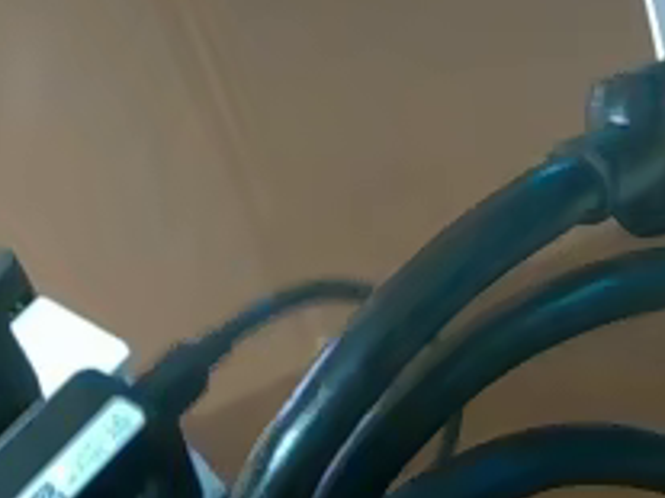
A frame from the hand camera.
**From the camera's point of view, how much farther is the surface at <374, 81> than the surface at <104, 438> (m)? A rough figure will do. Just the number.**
0.80

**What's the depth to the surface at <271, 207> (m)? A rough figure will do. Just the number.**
1.01

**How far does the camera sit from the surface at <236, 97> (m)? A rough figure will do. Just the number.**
0.97

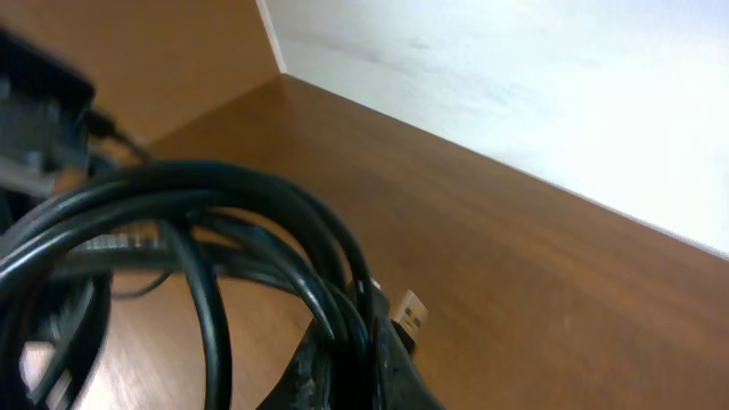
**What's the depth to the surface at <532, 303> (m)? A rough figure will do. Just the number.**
0.45

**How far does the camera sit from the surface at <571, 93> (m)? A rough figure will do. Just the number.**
0.48

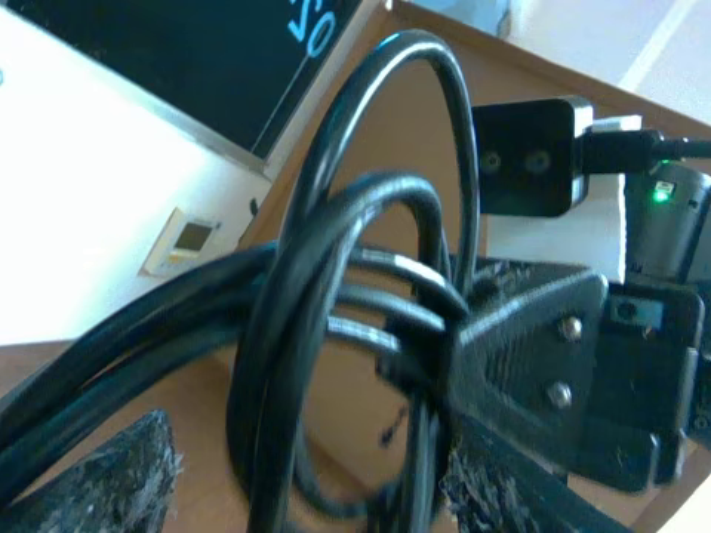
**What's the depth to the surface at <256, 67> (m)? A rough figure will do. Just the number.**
0.82

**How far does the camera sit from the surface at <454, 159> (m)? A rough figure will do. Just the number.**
0.88

